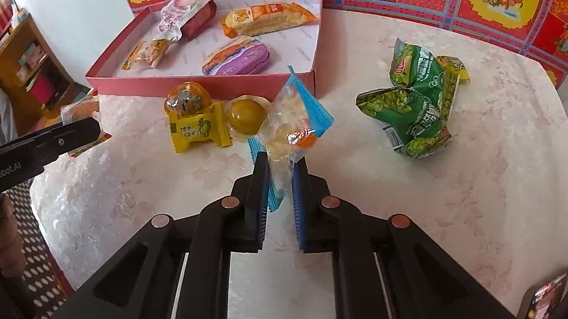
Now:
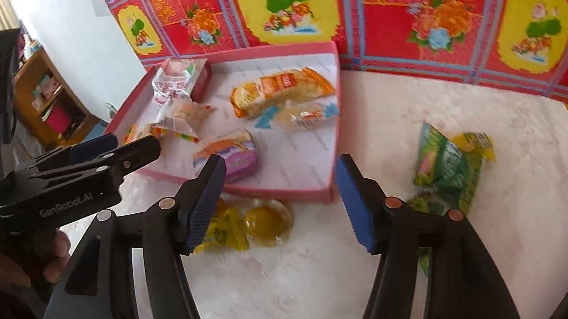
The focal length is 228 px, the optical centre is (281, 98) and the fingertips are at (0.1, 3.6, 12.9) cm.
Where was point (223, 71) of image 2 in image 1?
[215, 8]
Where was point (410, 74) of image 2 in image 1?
[387, 15]
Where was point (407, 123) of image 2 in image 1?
[384, 47]
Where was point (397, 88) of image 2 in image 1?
[375, 23]
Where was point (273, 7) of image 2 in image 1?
out of view
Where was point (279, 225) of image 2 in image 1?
[262, 116]
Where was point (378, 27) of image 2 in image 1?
out of view
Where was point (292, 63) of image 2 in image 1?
out of view
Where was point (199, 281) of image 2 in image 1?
[178, 186]
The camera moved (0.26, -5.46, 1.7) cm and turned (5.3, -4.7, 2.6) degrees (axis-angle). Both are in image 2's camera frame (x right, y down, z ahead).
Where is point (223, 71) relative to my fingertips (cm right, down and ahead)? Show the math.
Match in image 1: (215, 8)
Lens distortion: too large to triangulate
Estimated depth: about 27.3 cm
Right of the camera: about -7.2 cm
Down from the camera: about -3.4 cm
From the fingertips = (right, down, depth) - fingertips = (-7.2, -3.4, 27.3) - (0.1, 3.6, 12.9) = (-7.3, -7.0, 14.4) cm
Is that point where the fingertips would close? no
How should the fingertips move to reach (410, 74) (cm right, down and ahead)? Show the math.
Match in image 1: (387, 15)
Lens distortion: too large to triangulate
Estimated depth: about 20.9 cm
Right of the camera: about 13.4 cm
Down from the camera: about -2.5 cm
From the fingertips = (right, down, depth) - fingertips = (13.4, -2.5, 20.9) - (0.1, 3.6, 12.9) = (13.3, -6.1, 8.0) cm
Is that point where the fingertips would close? no
